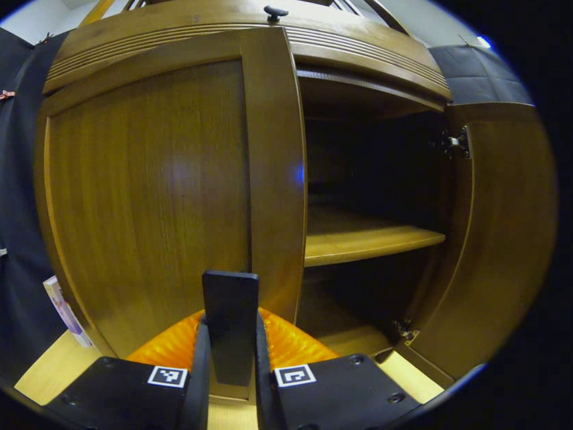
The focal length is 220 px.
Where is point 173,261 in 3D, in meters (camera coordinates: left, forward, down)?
(0.093, 0.162, 0.046)

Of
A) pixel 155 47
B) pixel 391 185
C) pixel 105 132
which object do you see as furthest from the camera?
pixel 391 185

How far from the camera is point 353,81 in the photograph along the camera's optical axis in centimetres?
19.5

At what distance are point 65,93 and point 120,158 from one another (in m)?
0.129

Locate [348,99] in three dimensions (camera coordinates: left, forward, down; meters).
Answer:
(-0.103, 0.275, -0.187)

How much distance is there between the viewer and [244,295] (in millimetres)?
118

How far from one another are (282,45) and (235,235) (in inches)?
6.88

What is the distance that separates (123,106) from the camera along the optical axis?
0.408 ft

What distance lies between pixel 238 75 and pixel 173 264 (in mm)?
181

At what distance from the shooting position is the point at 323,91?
24.0cm

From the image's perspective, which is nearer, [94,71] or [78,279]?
[94,71]

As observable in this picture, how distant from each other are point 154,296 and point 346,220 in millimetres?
352

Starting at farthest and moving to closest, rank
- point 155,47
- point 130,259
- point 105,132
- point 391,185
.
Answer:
point 391,185
point 130,259
point 105,132
point 155,47

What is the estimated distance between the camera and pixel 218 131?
139 millimetres

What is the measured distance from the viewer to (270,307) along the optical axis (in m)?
0.165

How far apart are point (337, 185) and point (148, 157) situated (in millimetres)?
519

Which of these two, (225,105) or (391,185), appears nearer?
(225,105)

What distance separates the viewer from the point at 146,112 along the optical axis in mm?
129

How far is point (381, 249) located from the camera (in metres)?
0.270

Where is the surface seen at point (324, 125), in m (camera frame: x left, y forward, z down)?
(-0.115, 0.548, -0.269)

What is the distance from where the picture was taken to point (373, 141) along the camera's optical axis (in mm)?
461

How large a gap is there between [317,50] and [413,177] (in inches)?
11.51
